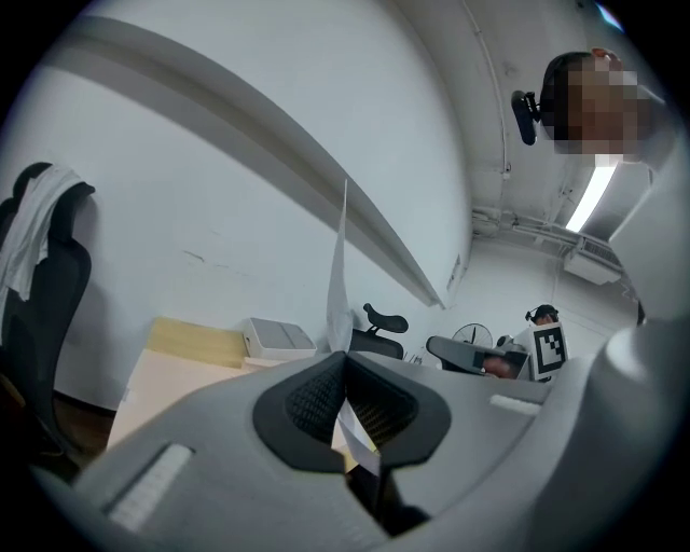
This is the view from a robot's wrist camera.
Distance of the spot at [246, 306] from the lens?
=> 612 millimeters.
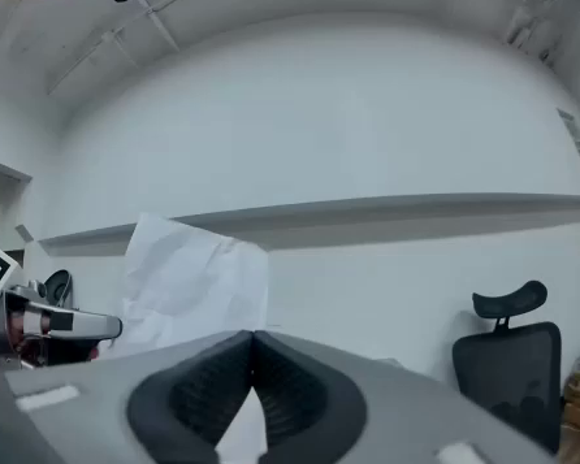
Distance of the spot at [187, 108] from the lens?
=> 988 millimeters.
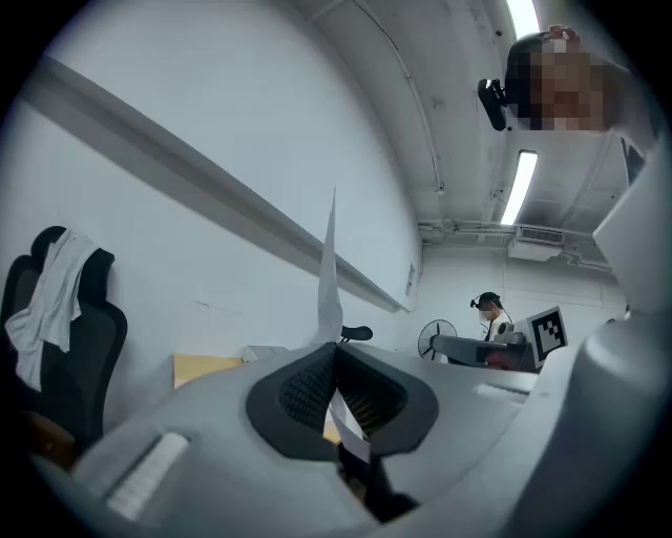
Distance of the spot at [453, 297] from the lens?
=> 2988 millimeters.
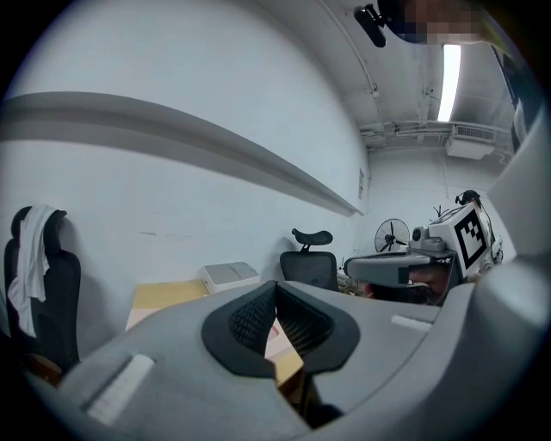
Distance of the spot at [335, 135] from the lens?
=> 1295 millimeters.
